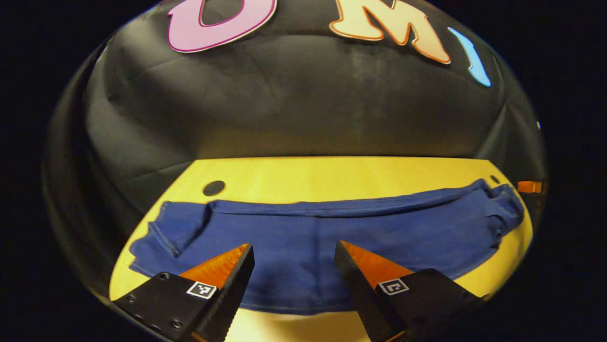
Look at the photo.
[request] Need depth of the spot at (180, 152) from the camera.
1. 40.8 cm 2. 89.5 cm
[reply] 1
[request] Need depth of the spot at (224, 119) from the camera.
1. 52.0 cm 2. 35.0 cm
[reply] 2
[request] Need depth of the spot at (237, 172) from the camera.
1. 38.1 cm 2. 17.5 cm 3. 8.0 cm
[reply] 1
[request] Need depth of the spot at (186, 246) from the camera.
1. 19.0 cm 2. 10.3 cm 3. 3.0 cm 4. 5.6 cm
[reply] 1
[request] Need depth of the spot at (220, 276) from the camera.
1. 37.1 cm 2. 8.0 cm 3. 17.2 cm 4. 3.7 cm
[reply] 2
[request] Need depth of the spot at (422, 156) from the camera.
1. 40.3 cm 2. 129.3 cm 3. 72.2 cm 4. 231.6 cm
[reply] 1
